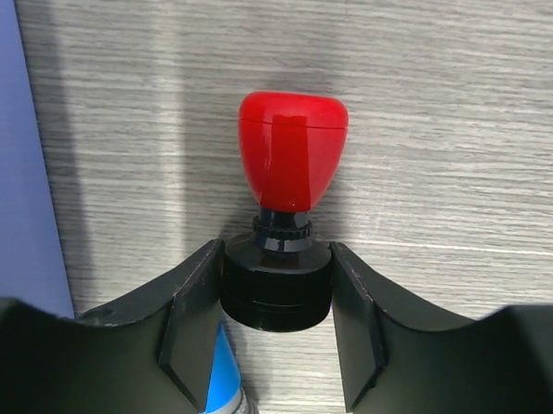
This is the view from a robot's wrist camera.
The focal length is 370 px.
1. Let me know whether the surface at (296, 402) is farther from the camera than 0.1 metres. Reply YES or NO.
YES.
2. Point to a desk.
(449, 97)
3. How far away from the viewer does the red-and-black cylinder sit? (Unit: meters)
~0.114 metres.
